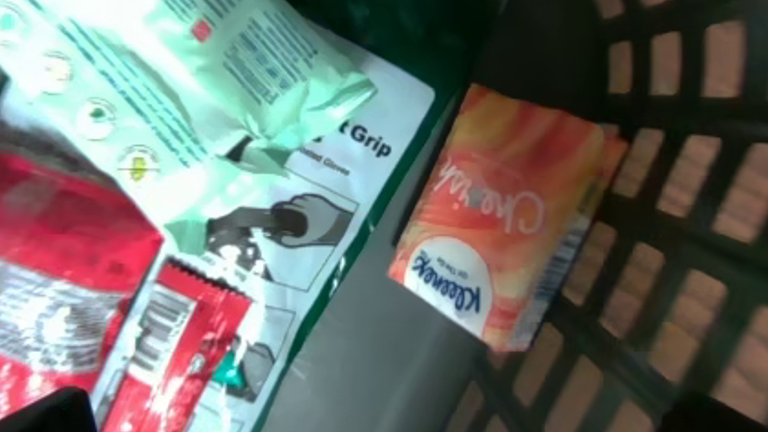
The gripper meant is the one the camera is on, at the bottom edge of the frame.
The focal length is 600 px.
The gripper needs to line up with the red packet near 192,315; what side-to-side move does that take in inches? 2.4 inches left.
Identify whether the orange pack near 518,165 is left or right of the gripper in the image. Right.
What's the forward offset of the orange pack near 518,165 from the fingertips along the tool axis in inches? Around 3.8 inches.
After going 3 inches forward, am I still short of the red packet near 192,315? Yes or no? Yes.
